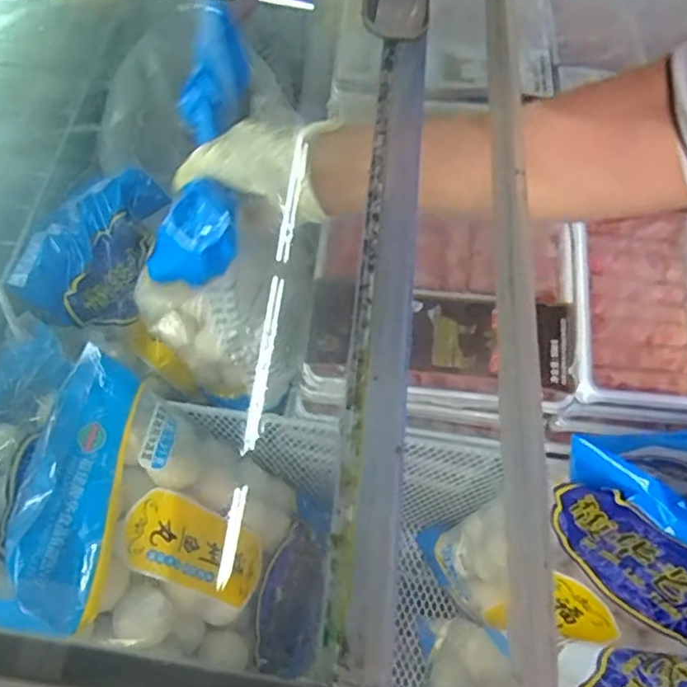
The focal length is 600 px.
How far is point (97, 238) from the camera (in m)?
0.545
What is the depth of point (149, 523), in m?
0.474
